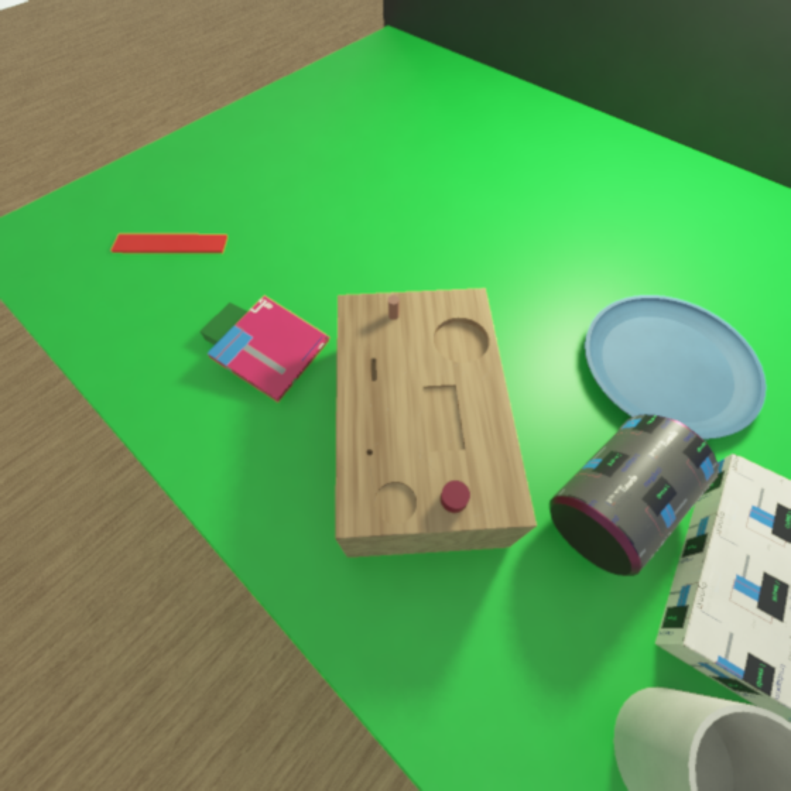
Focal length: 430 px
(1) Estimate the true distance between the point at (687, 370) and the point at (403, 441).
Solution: About 0.314 m
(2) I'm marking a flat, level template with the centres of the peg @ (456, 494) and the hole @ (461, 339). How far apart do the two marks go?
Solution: About 0.135 m
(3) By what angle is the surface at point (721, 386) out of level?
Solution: About 0°
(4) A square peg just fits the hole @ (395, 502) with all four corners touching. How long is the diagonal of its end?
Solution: About 0.029 m
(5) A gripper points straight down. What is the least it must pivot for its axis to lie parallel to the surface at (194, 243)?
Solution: About 89°
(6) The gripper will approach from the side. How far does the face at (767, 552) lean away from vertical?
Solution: About 90°
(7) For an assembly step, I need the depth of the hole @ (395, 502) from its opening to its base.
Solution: About 0.003 m
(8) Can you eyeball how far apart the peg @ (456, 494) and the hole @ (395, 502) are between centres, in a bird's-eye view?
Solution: About 0.040 m
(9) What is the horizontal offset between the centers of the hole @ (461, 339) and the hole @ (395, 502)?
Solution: About 0.147 m
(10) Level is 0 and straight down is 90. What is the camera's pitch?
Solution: About 61°
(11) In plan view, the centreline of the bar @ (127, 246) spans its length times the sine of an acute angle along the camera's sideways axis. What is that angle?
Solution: About 89°
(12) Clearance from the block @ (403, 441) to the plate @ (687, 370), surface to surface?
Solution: About 0.106 m
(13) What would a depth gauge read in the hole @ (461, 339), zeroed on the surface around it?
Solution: About 0.007 m
